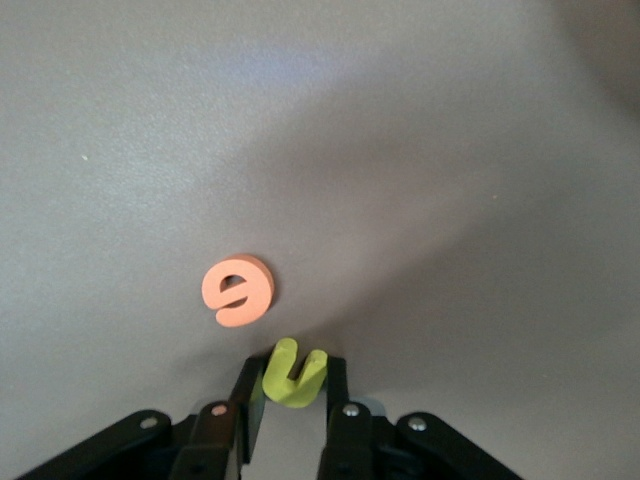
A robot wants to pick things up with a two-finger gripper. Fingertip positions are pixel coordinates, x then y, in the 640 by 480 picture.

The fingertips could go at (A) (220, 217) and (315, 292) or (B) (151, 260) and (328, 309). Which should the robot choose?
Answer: B

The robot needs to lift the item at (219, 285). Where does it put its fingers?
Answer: [[185, 253], [293, 319]]

